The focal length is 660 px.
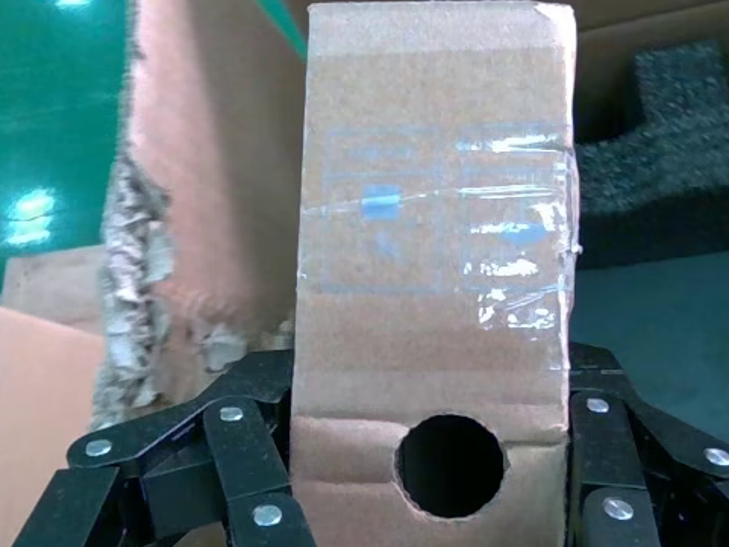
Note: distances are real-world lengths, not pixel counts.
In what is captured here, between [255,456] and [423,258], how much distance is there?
0.149 ft

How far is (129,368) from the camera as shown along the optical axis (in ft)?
0.729

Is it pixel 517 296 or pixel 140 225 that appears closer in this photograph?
pixel 517 296

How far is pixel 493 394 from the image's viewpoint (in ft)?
0.377

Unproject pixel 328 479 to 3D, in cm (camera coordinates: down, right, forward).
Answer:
(3.8, -0.7, 11.9)

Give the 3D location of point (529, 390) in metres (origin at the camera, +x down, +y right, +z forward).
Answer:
(0.021, 0.029, 0.114)

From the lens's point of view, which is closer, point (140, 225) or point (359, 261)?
point (359, 261)

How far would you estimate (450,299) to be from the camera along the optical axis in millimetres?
118

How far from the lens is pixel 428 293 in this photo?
11.9 centimetres

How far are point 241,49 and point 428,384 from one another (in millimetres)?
229

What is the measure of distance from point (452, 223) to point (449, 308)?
1.6 cm

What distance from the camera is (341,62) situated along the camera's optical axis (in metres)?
0.128

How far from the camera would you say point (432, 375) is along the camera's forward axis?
4.62 inches

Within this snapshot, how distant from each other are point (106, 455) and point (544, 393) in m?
0.075

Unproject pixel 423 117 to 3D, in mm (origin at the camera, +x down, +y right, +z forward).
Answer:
(-29, 11, 124)

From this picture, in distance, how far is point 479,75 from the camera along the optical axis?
4.87 inches

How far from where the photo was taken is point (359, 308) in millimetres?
121

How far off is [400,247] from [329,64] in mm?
38

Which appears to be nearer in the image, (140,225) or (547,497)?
(547,497)

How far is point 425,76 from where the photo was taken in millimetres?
125

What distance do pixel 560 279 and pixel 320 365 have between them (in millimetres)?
46
